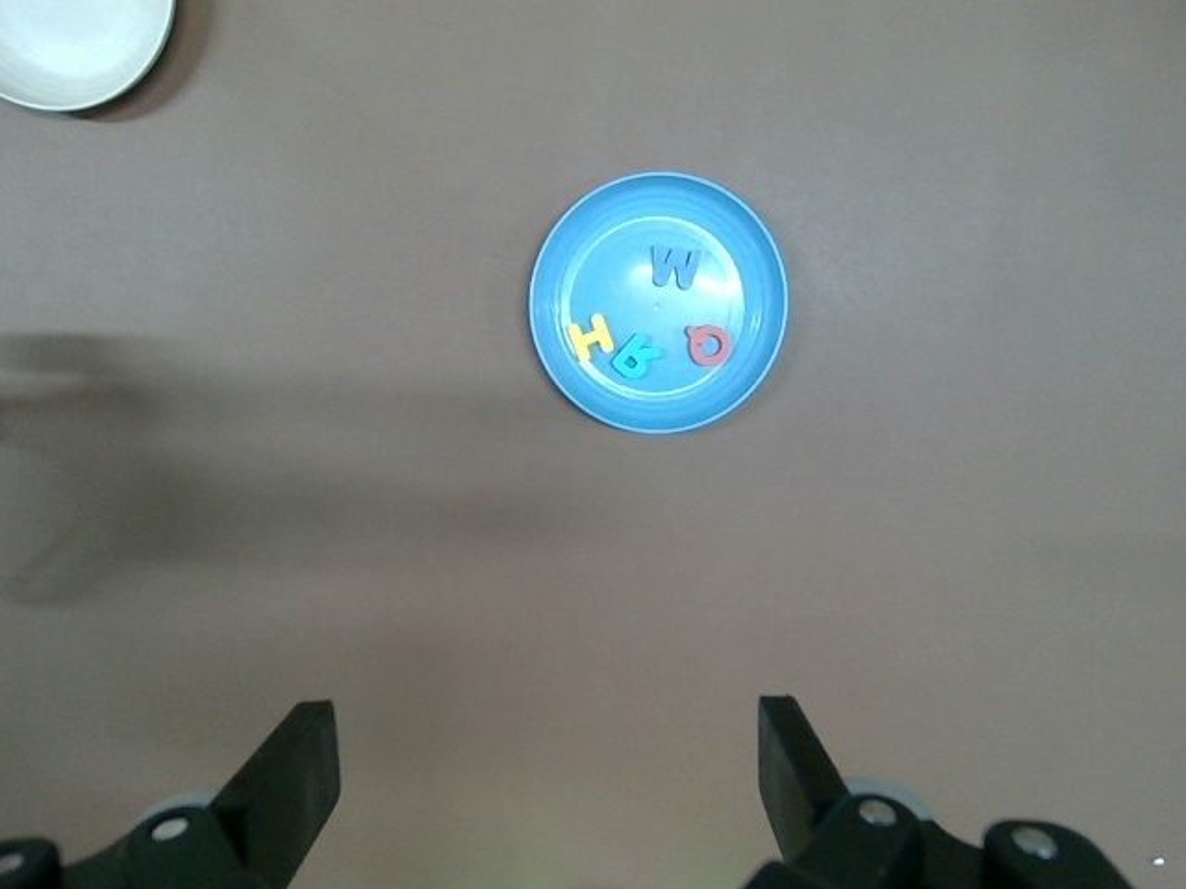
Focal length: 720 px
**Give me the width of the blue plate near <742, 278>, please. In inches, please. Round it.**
8

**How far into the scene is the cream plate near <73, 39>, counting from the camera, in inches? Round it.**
22

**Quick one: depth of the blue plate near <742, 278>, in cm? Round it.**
56

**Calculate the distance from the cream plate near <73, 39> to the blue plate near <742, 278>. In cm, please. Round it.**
55

